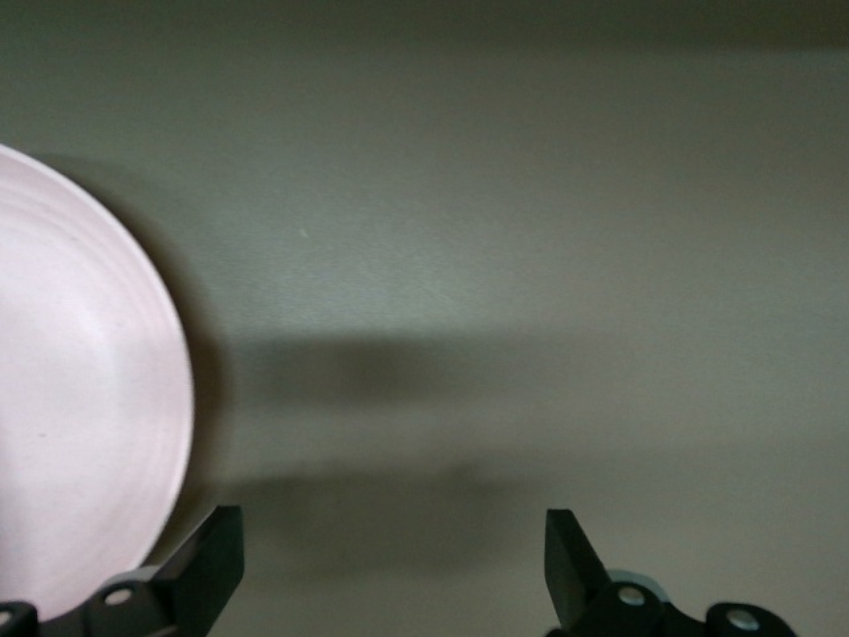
Operator: In the wrist-mounted camera's frame, is an up or a down shift needed to point at the pink plate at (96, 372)?
Robot: Up
Operator: In the approach direction, what's the distance between the fingertips and the pink plate in cm? Roughly is fine. Write numbers in words.
Robot: Four centimetres
Operator: Looking at the gripper, is the pink plate off to its left or its right?
Robot: Left
